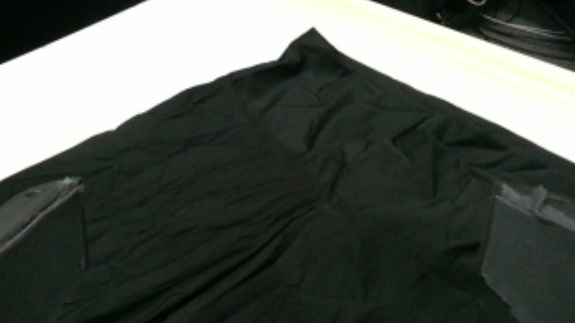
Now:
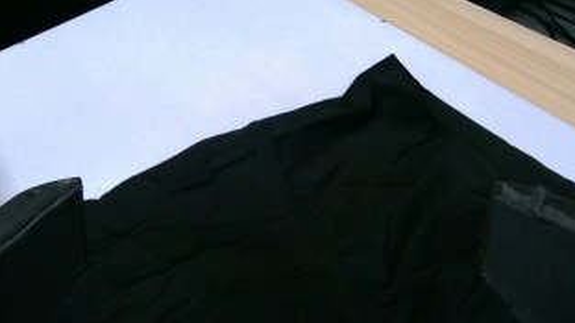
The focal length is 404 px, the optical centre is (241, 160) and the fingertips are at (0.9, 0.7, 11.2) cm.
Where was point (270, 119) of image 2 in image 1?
[231, 73]
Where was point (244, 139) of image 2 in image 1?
[213, 84]
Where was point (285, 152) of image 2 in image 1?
[241, 90]
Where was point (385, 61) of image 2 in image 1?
[308, 32]
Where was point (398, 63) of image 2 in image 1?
[317, 32]
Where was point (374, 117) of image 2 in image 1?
[302, 67]
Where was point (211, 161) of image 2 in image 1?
[192, 97]
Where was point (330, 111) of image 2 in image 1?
[271, 64]
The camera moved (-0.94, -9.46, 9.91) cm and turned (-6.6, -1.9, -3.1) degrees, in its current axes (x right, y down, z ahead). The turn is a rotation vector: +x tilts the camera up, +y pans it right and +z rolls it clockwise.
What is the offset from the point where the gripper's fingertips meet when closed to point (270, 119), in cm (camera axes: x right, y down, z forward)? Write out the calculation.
In image 1: (231, 73)
Lens distortion: small
With the camera's turn undone = (231, 73) rotated by (6.6, 1.9, 3.1) degrees = (250, 23)
Disparity in y = 23 - 119 = -96 px
Pixels from centre = 23 - 160 = -137 px
Depth = (focal length * move down - pixels from centre * move ahead) / disparity = (404 * (-9.46) - (-137) * 9.91) / (-96) = (-3821.84 - (-1357.67)) / (-96) = -2464.17 / (-96) = 25.7 cm
Right of the camera = (x - centre x) * depth / focal length = (270 - 241) * 25.7 / 404 = 1.8 cm
Down from the camera = (y - centre y) * depth / focal length = (119 - 160) * 25.7 / 404 = -2.6 cm
Offset = (right, down, depth) - fingertips = (1.8, -2.6, 25.7) - (0.9, 0.7, 11.2) = (0.9, -3.3, 14.5) cm
Between the fingers? no
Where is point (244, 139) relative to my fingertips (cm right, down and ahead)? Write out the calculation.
In image 1: (213, 84)
Lens distortion: small
With the camera's turn undone = (213, 84) rotated by (6.6, 1.9, 3.1) degrees = (231, 34)
Disparity in y = 34 - 139 = -105 px
Pixels from centre = 34 - 160 = -126 px
Depth = (focal length * move down - pixels from centre * move ahead) / disparity = (404 * (-9.46) - (-126) * 9.91) / (-105) = (-3821.84 - (-1248.66)) / (-105) = -2573.18 / (-105) = 24.5 cm
Right of the camera = (x - centre x) * depth / focal length = (244 - 241) * 24.5 / 404 = 0.2 cm
Down from the camera = (y - centre y) * depth / focal length = (139 - 160) * 24.5 / 404 = -1.3 cm
Offset = (right, down, depth) - fingertips = (0.2, -1.3, 24.5) - (0.9, 0.7, 11.2) = (-0.7, -2.0, 13.3) cm
Between the fingers? no
